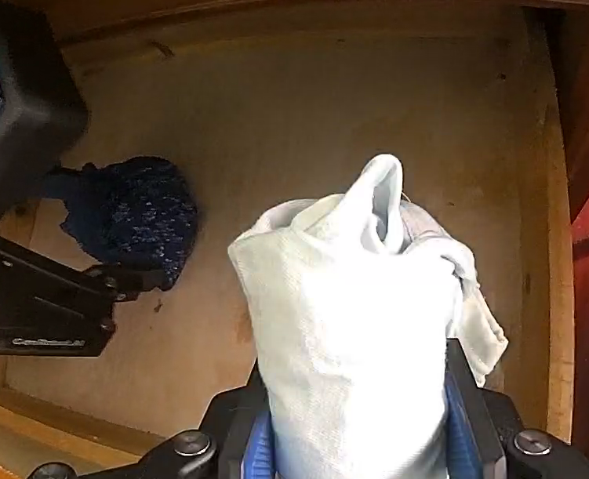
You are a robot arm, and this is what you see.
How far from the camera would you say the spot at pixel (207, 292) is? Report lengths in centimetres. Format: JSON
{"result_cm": 28.3}
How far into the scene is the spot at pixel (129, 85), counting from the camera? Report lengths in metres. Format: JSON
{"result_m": 0.360}
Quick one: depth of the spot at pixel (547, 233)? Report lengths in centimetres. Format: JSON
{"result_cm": 17.5}
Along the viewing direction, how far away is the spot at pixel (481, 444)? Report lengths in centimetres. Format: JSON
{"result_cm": 7.4}
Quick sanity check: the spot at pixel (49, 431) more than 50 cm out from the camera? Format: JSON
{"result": false}
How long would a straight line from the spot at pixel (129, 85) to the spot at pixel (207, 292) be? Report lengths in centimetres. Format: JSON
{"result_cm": 19.1}
